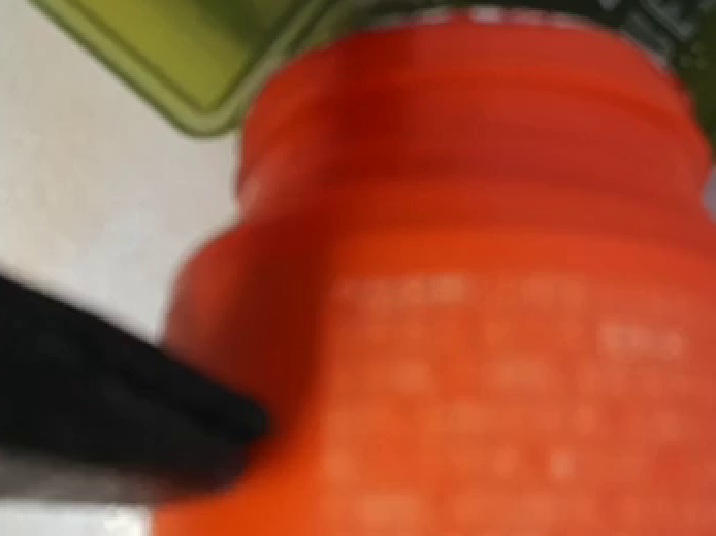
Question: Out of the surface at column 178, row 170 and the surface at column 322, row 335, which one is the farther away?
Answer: surface at column 178, row 170

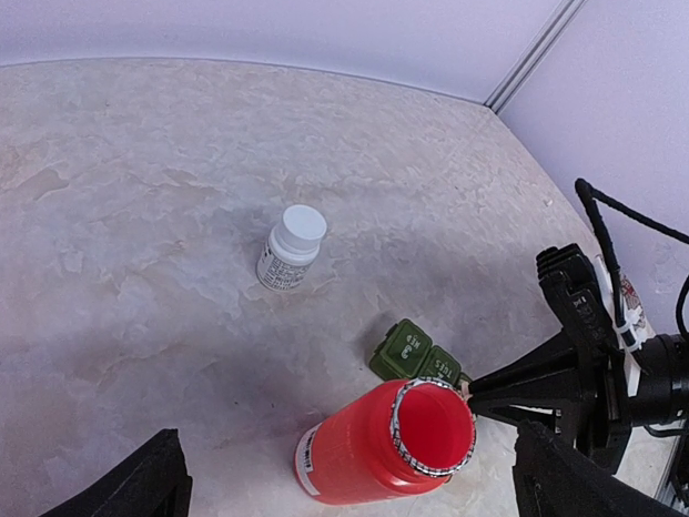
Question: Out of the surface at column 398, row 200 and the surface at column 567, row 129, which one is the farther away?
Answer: surface at column 567, row 129

